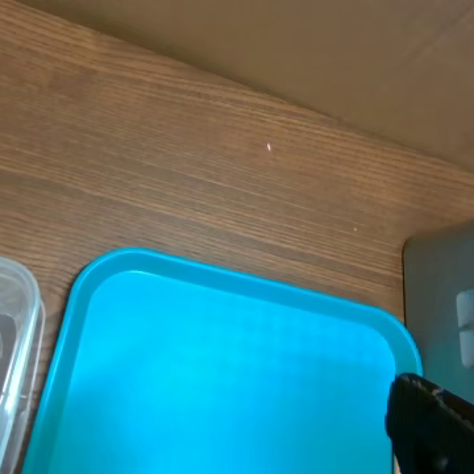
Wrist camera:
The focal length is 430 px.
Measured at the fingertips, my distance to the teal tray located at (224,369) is 248 mm.
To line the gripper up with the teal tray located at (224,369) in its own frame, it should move 31 mm right and 165 mm down.
